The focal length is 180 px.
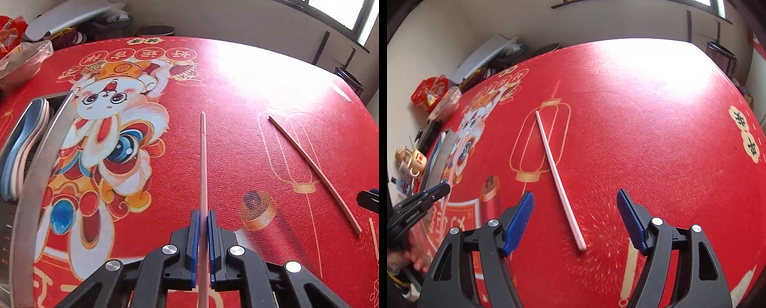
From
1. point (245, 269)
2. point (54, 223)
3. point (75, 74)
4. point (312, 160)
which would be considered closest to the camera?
point (245, 269)

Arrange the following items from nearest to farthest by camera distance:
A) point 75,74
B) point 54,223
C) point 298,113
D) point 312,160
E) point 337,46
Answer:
point 54,223, point 312,160, point 298,113, point 75,74, point 337,46

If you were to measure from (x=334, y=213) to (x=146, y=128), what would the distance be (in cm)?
26.9

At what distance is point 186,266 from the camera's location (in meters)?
0.066

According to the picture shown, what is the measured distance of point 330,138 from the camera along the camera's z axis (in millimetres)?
256

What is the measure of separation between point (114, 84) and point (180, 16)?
0.980m

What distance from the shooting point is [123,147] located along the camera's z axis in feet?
0.691

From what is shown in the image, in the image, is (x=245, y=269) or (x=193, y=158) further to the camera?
(x=193, y=158)

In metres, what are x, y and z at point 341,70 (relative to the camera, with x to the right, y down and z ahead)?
(1.024, -0.609, 0.841)

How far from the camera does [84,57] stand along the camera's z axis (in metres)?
0.374

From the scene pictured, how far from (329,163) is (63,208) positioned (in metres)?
0.357

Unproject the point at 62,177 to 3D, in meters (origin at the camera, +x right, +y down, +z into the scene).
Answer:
(-0.152, 0.025, 0.179)

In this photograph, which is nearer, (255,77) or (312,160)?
(312,160)

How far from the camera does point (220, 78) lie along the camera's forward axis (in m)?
0.320

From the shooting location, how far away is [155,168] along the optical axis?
19.6 cm

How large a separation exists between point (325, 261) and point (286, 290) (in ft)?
0.529

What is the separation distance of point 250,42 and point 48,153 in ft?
4.261

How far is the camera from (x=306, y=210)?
17.5 cm

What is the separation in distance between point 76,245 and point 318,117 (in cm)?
42.1

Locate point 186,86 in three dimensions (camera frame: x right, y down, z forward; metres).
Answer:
(-0.007, -0.112, 0.293)

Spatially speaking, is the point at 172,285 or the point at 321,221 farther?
the point at 321,221

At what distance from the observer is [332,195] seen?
18.7 cm

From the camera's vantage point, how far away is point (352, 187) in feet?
0.647
